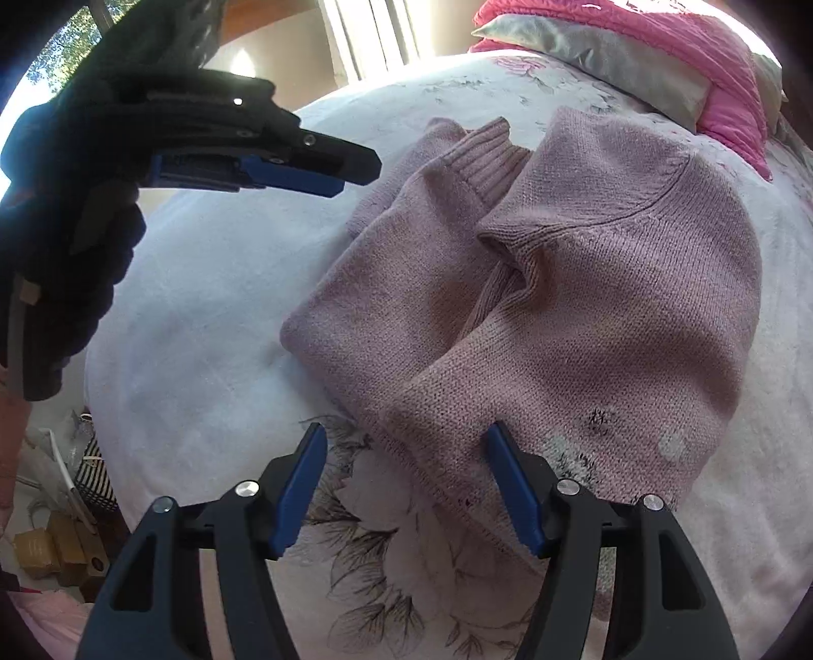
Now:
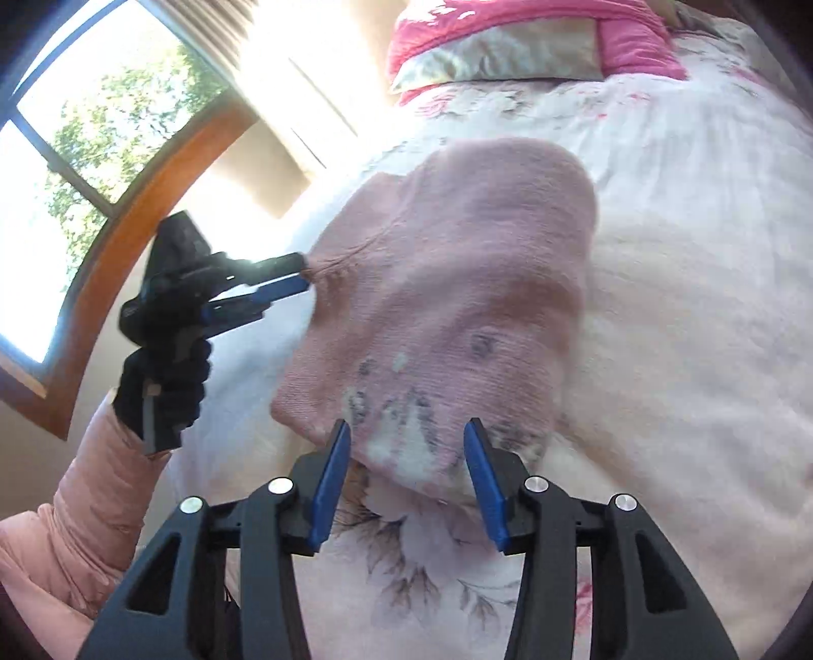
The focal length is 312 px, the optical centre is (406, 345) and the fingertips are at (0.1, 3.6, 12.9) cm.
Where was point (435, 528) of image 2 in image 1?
[434, 551]
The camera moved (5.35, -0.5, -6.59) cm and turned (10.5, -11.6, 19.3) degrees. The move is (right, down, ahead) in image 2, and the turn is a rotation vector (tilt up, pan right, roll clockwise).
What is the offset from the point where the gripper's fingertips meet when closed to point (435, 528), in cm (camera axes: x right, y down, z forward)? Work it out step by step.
Same point in image 1: (434, 551)
Lens distortion: too large to triangulate
Depth by eye ≈ 16.1 cm
Right of the camera ≈ 1.7 cm
Down from the camera ≈ 10.8 cm
From the fingertips = (right, down, depth) − fingertips = (1.7, 10.8, 16.1) − (0.1, 3.6, 12.9) = (1.6, 7.2, 3.2) cm
Would the fingertips close on that exact spot? no
